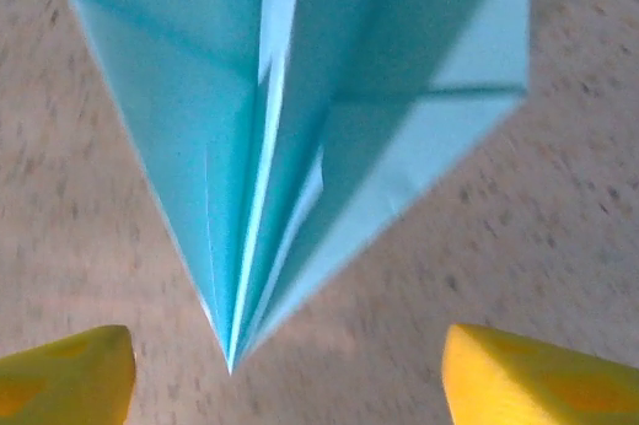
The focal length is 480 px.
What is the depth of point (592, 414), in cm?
6.1
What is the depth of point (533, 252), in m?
0.161
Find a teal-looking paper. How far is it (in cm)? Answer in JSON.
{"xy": [307, 37], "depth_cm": 12.7}
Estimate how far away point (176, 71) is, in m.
0.136
